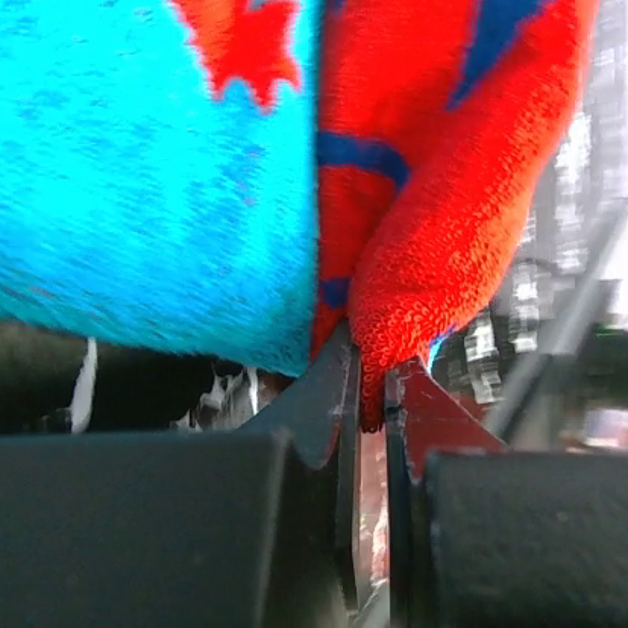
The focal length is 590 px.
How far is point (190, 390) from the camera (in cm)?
11.9
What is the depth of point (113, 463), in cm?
3.4
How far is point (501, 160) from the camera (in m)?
0.122
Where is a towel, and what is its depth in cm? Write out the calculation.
Position in the image: (463, 2)
Opposite edges: (317, 148), (540, 170)
Size in pixels = √((540 - 317)² + (170 - 148)²) = 224 px
True size ≈ 5.0 cm
Distance from the camera = focal length · true size / size in pixels = 590 · 5.0 / 224 = 13.2 cm
